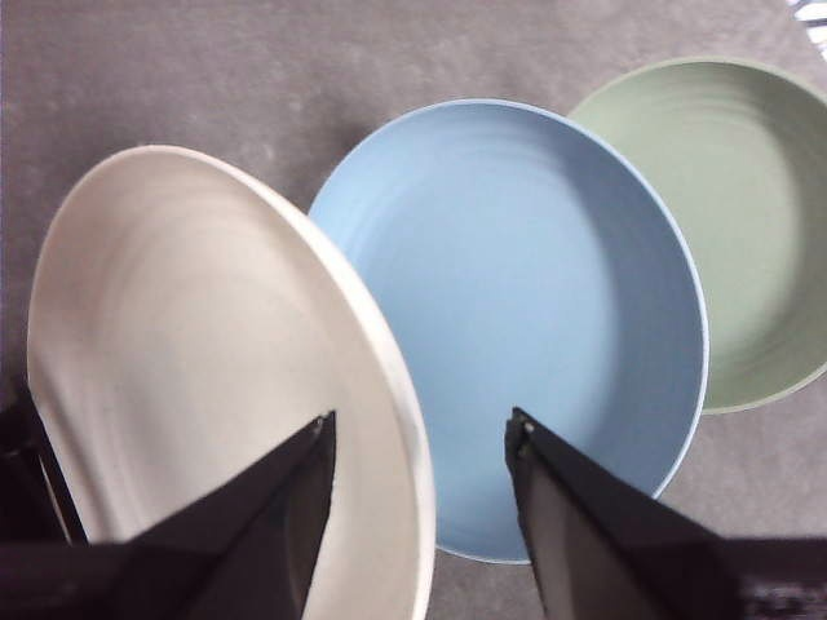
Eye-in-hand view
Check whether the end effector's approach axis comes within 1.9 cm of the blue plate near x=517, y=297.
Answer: No
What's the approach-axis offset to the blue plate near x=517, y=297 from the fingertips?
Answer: Around 14 cm
